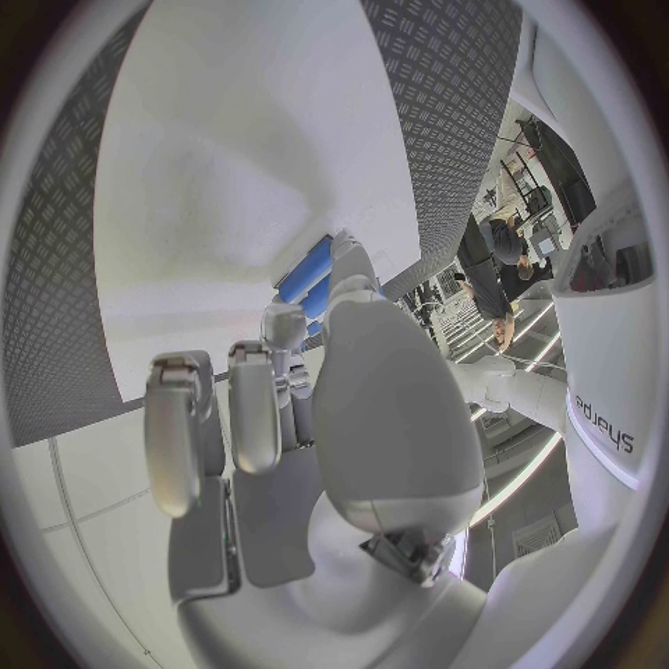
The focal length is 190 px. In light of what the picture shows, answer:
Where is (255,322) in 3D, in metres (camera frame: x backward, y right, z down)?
(-0.209, -0.084, -0.010)

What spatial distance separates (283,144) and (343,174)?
0.042 metres

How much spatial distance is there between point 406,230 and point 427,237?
0.084 m

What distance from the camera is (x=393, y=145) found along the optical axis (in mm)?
86

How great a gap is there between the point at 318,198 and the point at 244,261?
59 mm

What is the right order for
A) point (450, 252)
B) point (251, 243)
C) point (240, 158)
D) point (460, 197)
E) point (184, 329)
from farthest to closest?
point (450, 252) > point (460, 197) > point (184, 329) > point (251, 243) > point (240, 158)

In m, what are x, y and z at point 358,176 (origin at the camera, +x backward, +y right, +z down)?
(-0.099, 0.019, -0.077)

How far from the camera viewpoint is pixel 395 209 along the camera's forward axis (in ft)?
0.486

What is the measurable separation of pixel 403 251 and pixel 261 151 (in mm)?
234

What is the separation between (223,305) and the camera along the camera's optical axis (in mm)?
146

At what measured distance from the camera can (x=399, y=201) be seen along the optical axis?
0.454 feet

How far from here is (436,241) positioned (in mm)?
287

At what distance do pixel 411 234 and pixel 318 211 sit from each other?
6.13 inches

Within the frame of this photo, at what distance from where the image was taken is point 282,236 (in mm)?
115

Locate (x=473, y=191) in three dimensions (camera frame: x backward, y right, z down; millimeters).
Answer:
(-176, 192, -150)

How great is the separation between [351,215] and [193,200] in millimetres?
106

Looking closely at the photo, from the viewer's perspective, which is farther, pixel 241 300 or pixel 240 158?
pixel 241 300

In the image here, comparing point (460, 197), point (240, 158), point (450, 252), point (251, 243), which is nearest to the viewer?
point (240, 158)

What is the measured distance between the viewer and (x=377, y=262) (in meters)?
0.235

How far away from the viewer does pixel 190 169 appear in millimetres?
51

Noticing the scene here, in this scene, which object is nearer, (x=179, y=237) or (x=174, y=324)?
(x=179, y=237)

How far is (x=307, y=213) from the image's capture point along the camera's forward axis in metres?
0.108
